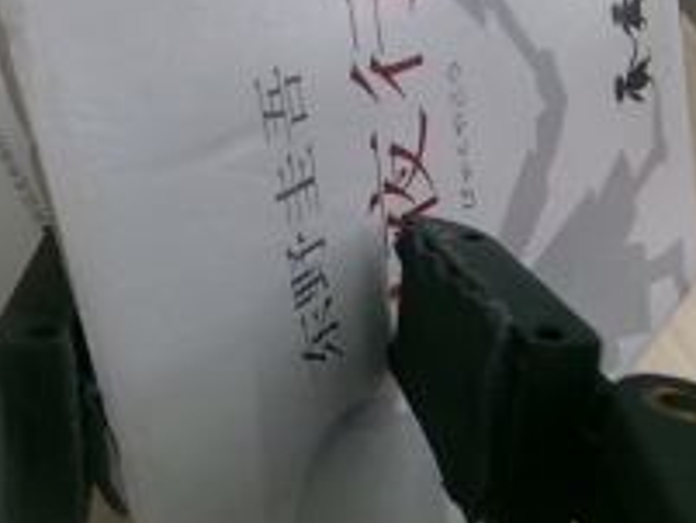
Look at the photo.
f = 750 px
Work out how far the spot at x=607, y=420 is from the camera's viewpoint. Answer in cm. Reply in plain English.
Relative to the camera, the spot at x=607, y=420 sits at a depth of 7.6 centimetres.
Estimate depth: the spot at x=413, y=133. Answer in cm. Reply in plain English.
The spot at x=413, y=133 appears at a camera distance of 11.7 centimetres.
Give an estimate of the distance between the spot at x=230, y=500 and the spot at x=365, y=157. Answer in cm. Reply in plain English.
The distance from the spot at x=230, y=500 to the spot at x=365, y=157 is 4.8 centimetres.
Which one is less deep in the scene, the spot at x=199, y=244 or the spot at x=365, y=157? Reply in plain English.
Of the spot at x=199, y=244 and the spot at x=365, y=157, the lower depth value goes to the spot at x=199, y=244.
